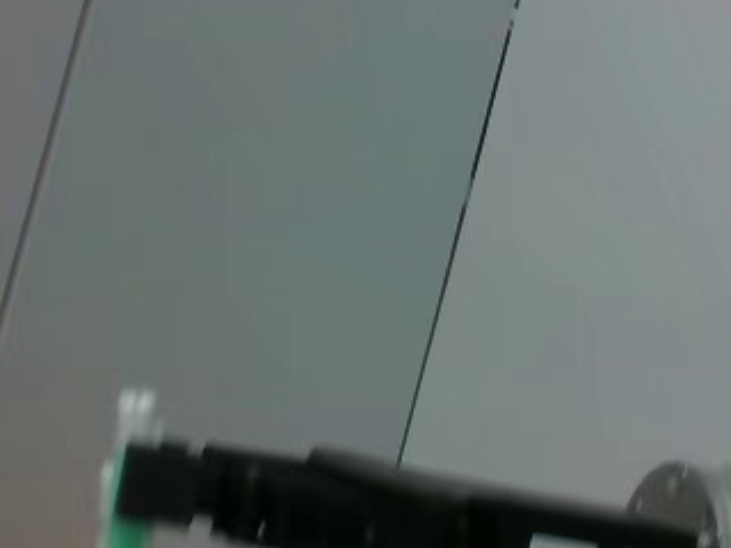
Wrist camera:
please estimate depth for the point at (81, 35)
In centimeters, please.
51.6 cm.
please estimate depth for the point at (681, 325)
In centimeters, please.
81.8 cm.
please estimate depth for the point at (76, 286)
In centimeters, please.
54.2 cm.
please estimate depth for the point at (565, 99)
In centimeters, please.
86.1 cm.
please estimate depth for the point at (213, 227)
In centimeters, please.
62.1 cm.
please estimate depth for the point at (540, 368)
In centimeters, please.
84.4 cm.
